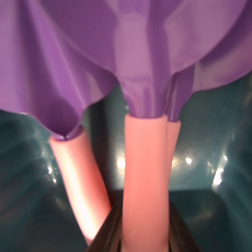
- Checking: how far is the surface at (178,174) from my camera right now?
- That's 0.101 metres.
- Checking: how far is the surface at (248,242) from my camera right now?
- That's 0.081 metres.
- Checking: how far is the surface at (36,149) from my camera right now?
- That's 0.107 metres.
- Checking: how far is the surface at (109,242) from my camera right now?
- That's 0.063 metres.
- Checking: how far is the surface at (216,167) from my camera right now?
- That's 0.094 metres.
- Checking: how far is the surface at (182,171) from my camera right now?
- That's 0.100 metres.
